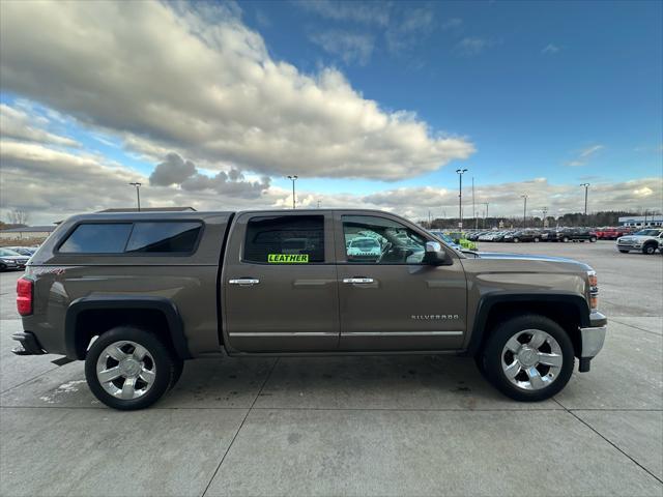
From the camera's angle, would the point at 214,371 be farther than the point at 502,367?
Yes

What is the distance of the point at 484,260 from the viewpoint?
3.22 m

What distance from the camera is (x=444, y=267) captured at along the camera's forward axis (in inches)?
124

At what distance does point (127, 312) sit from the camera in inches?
125

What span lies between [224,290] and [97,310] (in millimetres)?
1225

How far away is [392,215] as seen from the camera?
334cm

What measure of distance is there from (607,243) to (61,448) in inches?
1876

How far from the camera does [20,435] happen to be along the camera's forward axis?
2.75 meters

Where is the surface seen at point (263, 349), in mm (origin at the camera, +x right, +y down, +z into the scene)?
(-650, 967, 3164)

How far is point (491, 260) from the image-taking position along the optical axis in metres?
3.23

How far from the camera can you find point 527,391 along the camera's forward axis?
3.12 m

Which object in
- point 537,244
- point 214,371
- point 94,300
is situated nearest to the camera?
point 94,300

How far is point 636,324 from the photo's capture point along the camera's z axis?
5535 mm

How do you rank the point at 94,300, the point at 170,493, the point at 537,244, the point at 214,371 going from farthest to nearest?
the point at 537,244 → the point at 214,371 → the point at 94,300 → the point at 170,493

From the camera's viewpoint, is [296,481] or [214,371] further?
[214,371]

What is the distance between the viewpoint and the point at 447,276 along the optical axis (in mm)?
3131

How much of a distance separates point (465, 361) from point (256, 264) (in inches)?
113

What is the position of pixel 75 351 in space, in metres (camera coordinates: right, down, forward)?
(-2.43, 0.98, 3.13)

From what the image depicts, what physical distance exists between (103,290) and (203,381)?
4.69 feet

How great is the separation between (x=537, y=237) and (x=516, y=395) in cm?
4760

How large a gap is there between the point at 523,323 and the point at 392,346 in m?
1.26

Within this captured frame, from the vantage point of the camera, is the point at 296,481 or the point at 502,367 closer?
the point at 296,481

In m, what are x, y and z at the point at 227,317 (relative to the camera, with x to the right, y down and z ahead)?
(-0.98, 0.65, 3.10)
